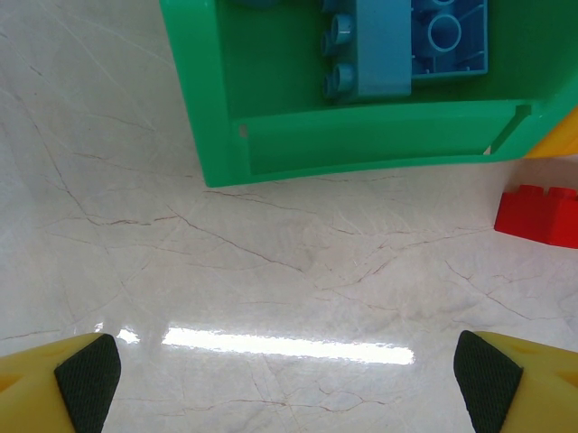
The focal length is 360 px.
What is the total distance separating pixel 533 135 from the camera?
0.399 feet

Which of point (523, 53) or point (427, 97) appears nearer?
point (523, 53)

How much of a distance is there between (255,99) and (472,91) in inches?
3.37

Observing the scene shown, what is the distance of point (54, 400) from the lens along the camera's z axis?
0.068 meters

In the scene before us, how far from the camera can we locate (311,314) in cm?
16.5

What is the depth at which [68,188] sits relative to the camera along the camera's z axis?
141 mm

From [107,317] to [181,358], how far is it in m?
0.037

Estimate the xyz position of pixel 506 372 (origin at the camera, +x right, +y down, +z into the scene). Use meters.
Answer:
(0.046, 0.032, 0.073)

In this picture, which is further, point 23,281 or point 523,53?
point 23,281

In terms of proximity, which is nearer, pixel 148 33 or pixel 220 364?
pixel 148 33

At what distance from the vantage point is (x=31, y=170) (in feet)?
0.454

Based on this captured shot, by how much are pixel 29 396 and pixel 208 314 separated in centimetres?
9.7

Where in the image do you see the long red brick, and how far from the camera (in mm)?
(542, 216), 149 mm

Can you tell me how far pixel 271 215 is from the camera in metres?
0.155

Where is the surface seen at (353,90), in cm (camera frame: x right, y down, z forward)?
(2.4, -4.4, 12.1)

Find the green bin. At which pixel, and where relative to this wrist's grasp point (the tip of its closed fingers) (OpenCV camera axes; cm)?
(208, 108), offset (-2.1, -6.4, 0.0)

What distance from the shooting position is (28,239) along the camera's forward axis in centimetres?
14.2

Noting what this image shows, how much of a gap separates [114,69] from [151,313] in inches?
3.99

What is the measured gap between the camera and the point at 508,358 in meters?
0.073
